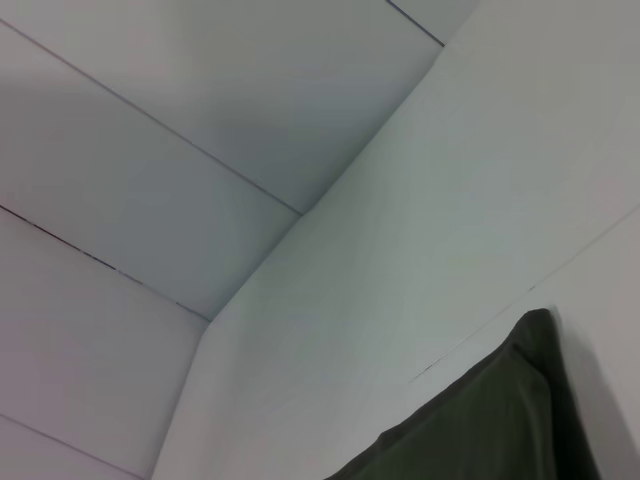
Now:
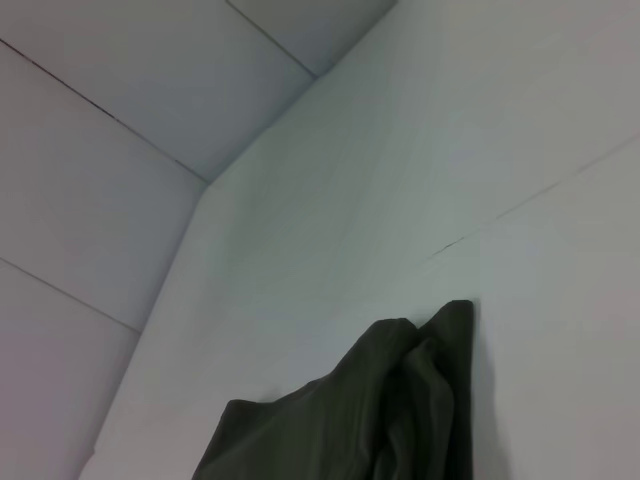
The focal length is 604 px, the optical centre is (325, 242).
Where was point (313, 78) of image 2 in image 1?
[298, 216]
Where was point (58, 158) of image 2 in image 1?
[63, 313]
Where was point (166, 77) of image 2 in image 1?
[163, 227]
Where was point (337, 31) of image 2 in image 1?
[316, 172]
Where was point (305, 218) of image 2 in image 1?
[299, 350]
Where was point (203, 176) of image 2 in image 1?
[204, 314]
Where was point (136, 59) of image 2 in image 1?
[135, 214]
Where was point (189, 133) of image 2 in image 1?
[187, 275]
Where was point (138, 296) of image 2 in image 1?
[144, 443]
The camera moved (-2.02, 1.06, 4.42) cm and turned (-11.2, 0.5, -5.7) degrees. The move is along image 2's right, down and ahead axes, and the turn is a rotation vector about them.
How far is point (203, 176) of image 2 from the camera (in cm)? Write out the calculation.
In image 1: (204, 314)
Lens distortion: small
Without the rotation = (204, 314) rotated by (11.2, -0.5, 5.7) degrees = (198, 183)
Shift in y = 183 - 176 = 7 px, too small to triangulate
Estimated depth ≈ 129.2 cm
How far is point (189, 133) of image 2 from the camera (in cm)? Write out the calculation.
In image 1: (187, 275)
Lens distortion: small
Without the rotation = (187, 275) rotated by (11.2, -0.5, 5.7) degrees = (183, 142)
Shift in y = 142 - 133 = 9 px, too small to triangulate
Estimated depth ≈ 120.6 cm
